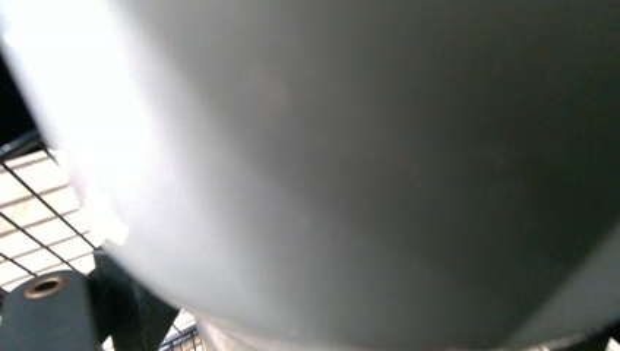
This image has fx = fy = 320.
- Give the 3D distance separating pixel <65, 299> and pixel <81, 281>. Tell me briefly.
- The 3D distance between pixel <65, 299> and pixel <81, 281> comes to 0.5cm.
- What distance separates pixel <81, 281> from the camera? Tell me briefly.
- The depth of pixel <81, 281> is 6.2cm.
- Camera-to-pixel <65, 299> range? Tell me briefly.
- From the viewpoint of this photo, pixel <65, 299> is 5.8cm away.
